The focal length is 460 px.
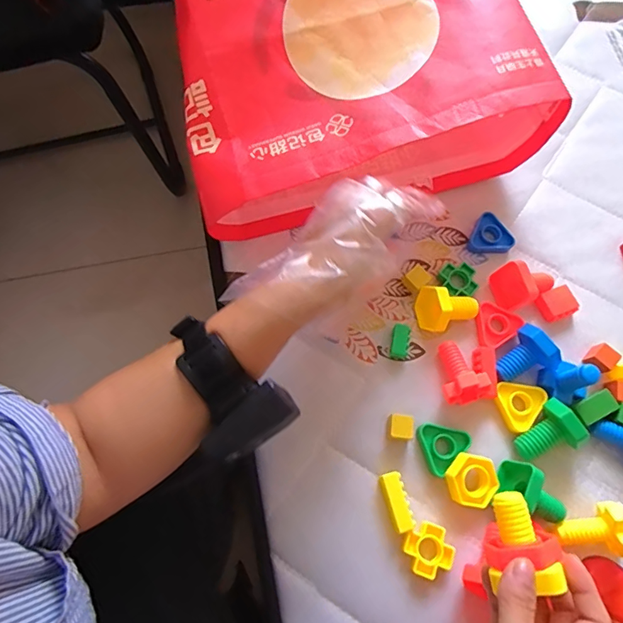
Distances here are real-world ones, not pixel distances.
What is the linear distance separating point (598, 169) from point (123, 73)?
118.5cm

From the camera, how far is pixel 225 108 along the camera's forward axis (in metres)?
0.437

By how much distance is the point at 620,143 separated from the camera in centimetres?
53.7

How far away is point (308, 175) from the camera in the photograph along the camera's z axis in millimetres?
410

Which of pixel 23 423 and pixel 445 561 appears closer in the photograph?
pixel 23 423

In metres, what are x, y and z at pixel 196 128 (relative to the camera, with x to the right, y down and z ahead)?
(-0.110, -0.175, 0.437)

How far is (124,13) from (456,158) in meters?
1.026

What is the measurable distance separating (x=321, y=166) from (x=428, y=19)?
18.0 centimetres

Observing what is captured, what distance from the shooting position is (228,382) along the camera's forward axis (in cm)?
32.4

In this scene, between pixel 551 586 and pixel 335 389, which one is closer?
pixel 551 586

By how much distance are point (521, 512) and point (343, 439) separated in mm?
159

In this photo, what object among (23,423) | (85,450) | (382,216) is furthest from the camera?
(382,216)

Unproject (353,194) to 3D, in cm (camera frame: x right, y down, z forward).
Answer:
(3.4, -9.2, 36.2)

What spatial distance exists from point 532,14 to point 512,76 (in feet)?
0.908

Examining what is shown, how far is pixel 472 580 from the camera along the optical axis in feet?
1.184

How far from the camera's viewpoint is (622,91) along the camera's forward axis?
559mm

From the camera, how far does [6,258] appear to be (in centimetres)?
90.0

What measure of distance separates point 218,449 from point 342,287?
0.146 metres

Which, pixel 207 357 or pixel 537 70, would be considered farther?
pixel 537 70

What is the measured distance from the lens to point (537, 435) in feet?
1.332

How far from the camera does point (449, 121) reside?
401 mm

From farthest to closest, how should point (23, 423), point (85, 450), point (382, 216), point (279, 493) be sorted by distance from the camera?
point (279, 493) → point (382, 216) → point (85, 450) → point (23, 423)

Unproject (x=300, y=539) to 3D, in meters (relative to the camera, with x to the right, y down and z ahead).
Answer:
(-0.009, 0.196, 0.392)
